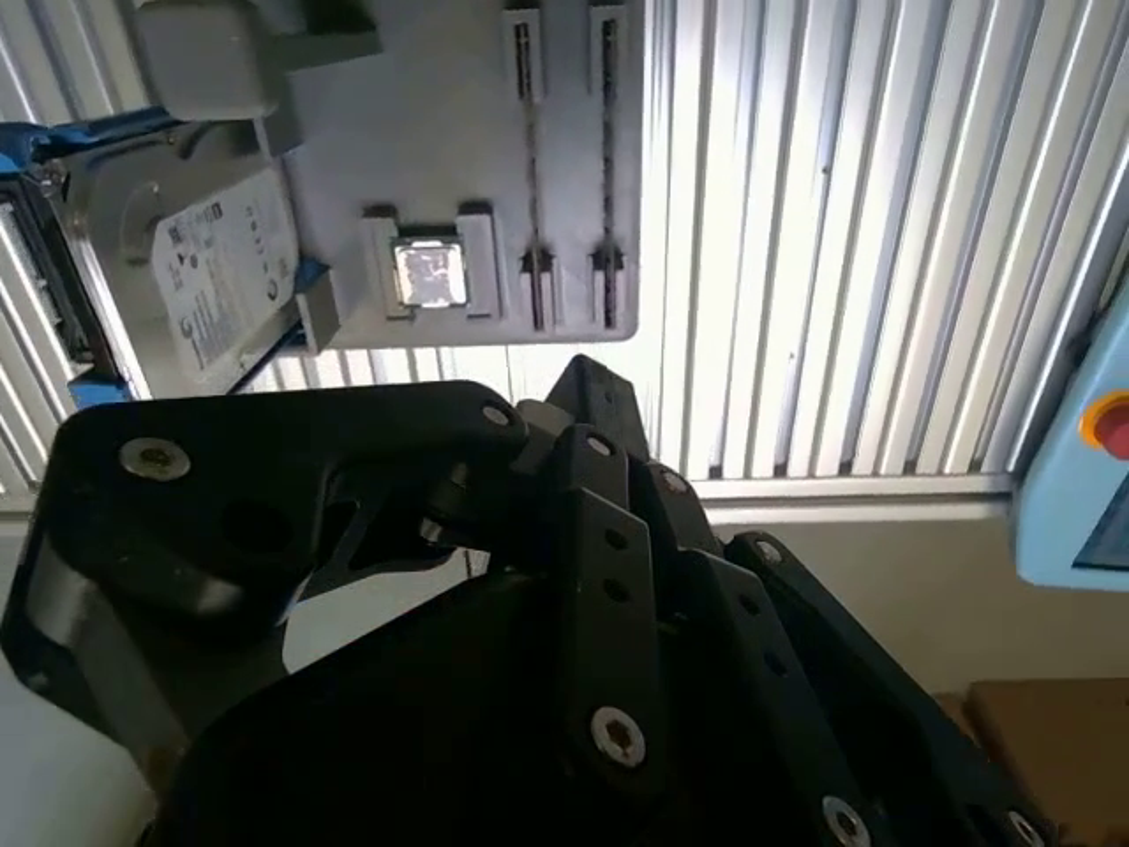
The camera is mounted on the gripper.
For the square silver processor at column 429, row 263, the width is 3.5 cm.
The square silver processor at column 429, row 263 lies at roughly 34.3 cm from the camera.
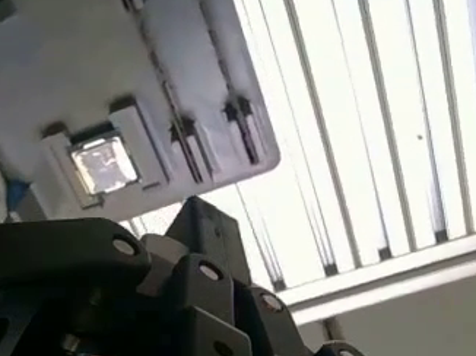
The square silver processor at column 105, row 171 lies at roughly 35.9 cm from the camera.
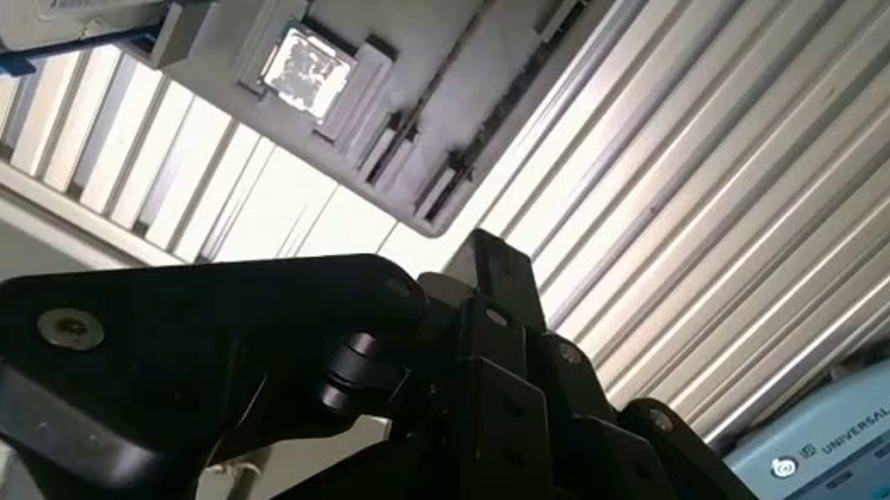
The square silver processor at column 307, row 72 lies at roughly 32.5 cm from the camera.
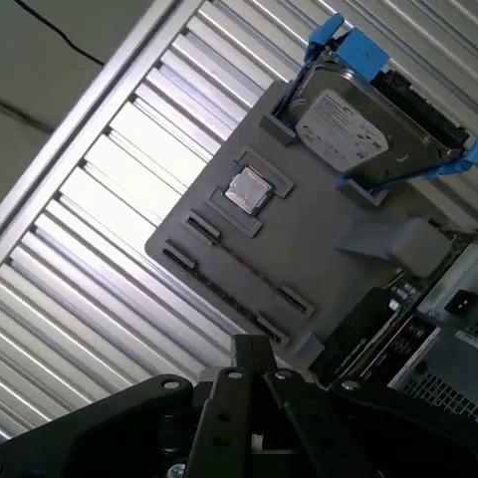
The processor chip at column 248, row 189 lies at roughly 35.5 cm from the camera.
